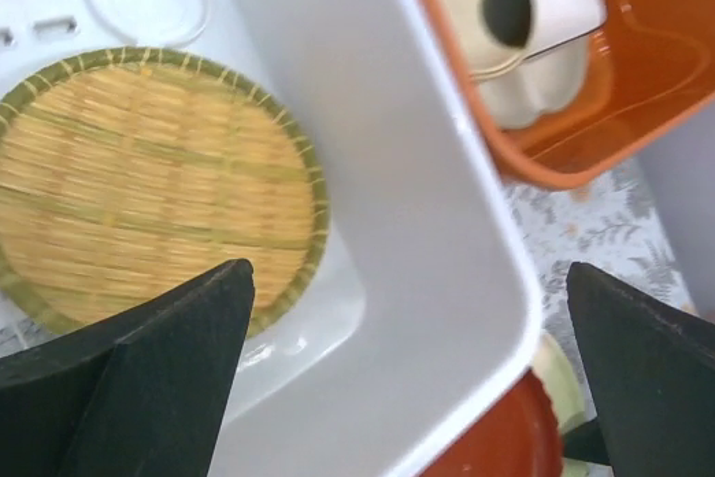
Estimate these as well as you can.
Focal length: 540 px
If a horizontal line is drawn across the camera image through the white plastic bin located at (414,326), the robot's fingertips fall above it.
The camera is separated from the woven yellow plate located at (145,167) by 30.1 cm.
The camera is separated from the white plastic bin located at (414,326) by 33.5 cm.
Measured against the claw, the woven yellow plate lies left.
